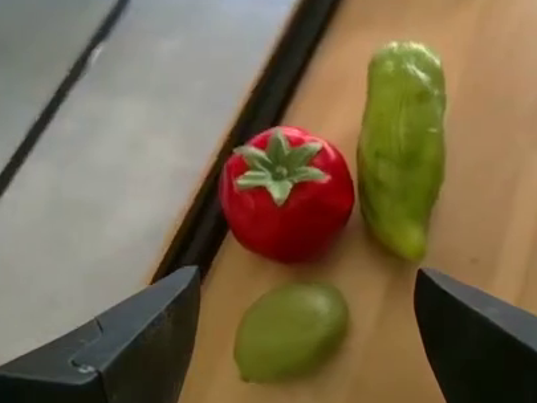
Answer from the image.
If the robot finishes with the red tomato seen at (285, 184) and moves on to the green pod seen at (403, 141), is its sideways motion in the image to the left or right? -> right
Zoomed in at the bottom of this image and scrolling up, which of the green lime or the green pod comes into view first? -> the green lime
To reach the green pod from the image centre, should the gripper move away from or towards the image's right edge? -> towards
